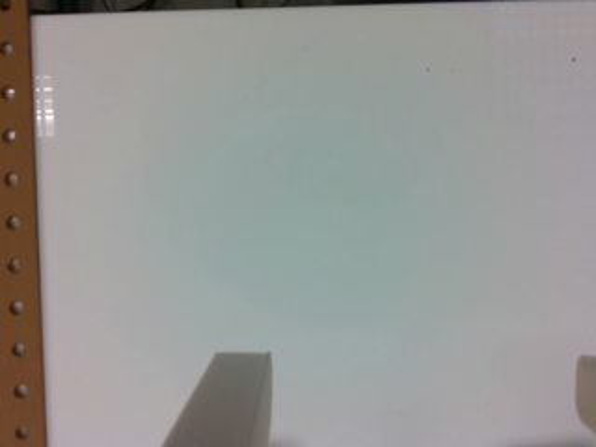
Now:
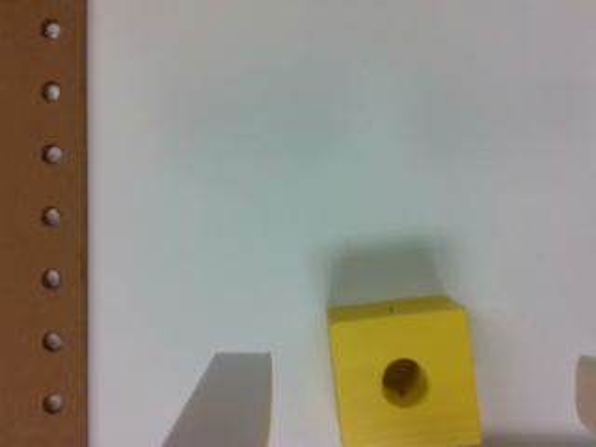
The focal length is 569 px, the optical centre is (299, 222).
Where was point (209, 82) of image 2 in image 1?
[127, 340]
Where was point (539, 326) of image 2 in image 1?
out of view
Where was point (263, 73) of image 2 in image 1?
[164, 333]
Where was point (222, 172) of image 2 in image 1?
[137, 400]
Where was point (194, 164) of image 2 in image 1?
[118, 395]
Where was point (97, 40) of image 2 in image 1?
[50, 312]
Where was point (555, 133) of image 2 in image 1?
[364, 371]
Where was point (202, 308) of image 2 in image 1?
out of view
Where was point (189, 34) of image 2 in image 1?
[112, 307]
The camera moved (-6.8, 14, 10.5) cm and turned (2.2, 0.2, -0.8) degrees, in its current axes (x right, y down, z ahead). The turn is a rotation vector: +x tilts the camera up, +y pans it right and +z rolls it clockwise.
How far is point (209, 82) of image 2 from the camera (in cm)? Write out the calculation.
In image 1: (127, 340)
Lens distortion: small
Without the rotation = (127, 340) rotated by (-2.2, -0.2, 0.8) degrees = (122, 361)
Disparity in y = 361 - 82 = 279 px
Pixels from centre = 361 - 222 = 139 px
Depth = (focal length · move down - pixels from centre · move ahead) / disparity = (569 · 14 - 139 · 10.5) / 279 = (7966 - 1459.5) / 279 = 6506.5 / 279 = 23.3 cm
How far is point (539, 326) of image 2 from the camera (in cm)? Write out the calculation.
In image 1: out of view, so can't triangulate
Depth ≈ 23.6 cm
